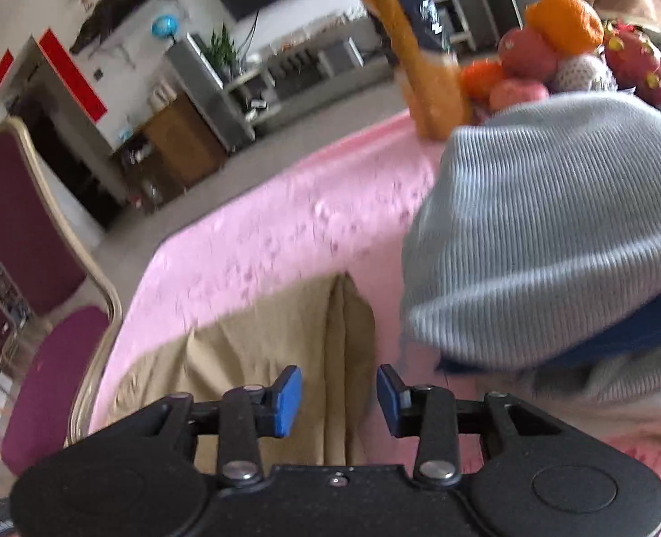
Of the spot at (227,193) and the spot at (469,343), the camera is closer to the spot at (469,343).
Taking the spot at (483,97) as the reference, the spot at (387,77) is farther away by 64.7 inches.
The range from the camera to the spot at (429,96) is 14.7 inches.
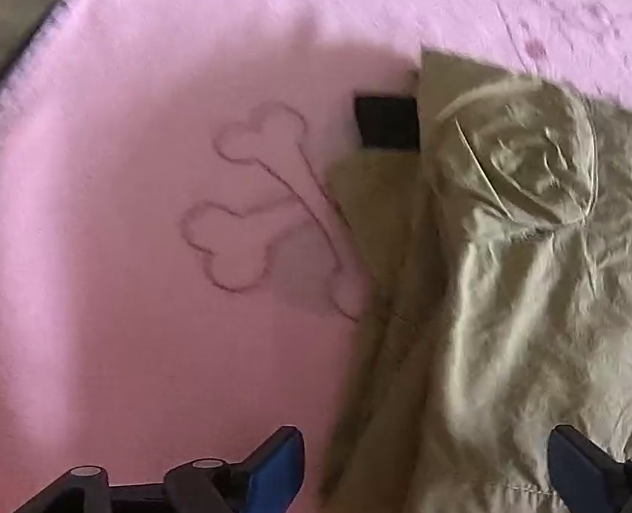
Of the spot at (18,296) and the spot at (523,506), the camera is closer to the spot at (523,506).
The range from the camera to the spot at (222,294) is 7.0 inches.
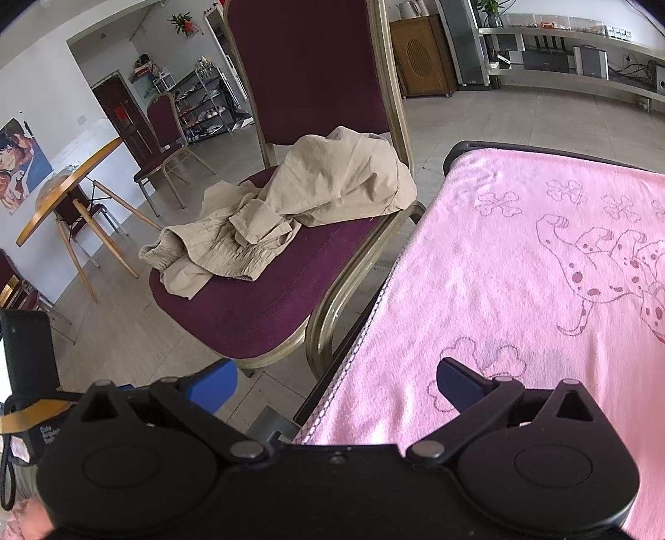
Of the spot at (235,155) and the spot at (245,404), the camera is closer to the spot at (245,404).
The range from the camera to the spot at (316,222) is 16.4 inches.
